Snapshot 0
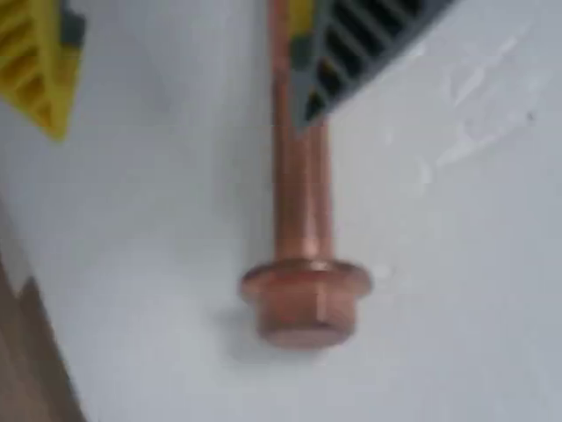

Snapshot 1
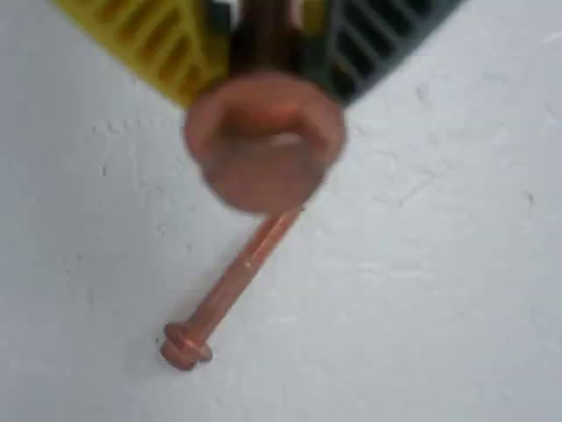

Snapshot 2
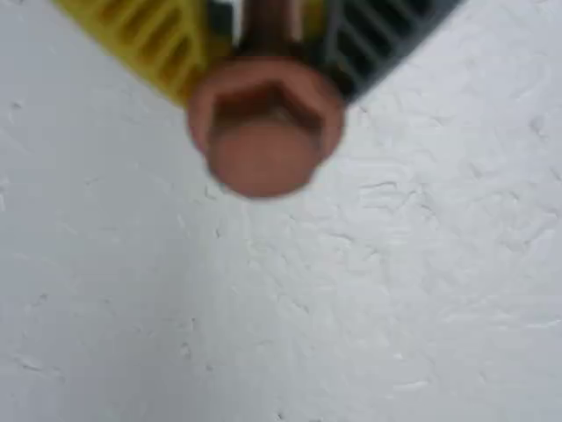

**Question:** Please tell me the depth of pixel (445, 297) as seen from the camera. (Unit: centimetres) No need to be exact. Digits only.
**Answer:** 26

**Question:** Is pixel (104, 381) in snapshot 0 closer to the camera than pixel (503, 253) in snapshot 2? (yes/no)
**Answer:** yes

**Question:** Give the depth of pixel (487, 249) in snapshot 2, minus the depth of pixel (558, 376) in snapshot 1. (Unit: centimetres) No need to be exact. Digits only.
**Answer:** 4

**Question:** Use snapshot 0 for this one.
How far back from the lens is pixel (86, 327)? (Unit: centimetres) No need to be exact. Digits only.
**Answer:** 16

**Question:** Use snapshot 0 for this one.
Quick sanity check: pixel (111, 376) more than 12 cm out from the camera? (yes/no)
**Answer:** yes

